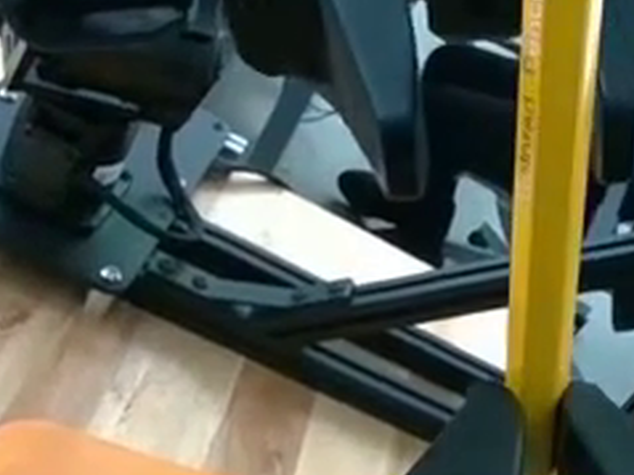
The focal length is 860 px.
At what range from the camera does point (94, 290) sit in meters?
0.470

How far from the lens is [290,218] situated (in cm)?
61.4

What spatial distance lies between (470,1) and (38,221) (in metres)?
0.355

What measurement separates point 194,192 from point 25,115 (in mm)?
144

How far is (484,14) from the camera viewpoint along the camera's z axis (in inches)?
6.34

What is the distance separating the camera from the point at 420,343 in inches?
21.11

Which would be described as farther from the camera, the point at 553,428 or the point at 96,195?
the point at 96,195

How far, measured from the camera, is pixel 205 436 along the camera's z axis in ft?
1.430

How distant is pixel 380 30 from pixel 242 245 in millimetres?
412

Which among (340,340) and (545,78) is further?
(340,340)

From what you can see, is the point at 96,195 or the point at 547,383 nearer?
the point at 547,383

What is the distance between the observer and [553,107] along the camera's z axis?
0.288ft

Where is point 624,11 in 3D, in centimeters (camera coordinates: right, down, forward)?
(4.5, -3.3, 12.0)

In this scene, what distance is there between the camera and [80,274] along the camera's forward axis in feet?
1.504

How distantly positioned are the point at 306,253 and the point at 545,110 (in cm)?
50.3

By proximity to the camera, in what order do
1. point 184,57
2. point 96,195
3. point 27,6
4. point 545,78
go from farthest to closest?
point 96,195, point 184,57, point 27,6, point 545,78

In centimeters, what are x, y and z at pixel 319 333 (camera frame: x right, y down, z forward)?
(0.3, 5.2, 47.4)

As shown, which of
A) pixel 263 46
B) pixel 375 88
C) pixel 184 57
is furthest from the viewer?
pixel 184 57

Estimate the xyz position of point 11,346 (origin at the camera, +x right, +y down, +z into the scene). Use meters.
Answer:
(-0.140, 0.051, 0.430)

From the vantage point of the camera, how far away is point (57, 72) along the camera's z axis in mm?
430

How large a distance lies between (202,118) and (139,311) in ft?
0.579

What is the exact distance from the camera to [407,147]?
0.125m

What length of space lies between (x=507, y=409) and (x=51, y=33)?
12.8cm
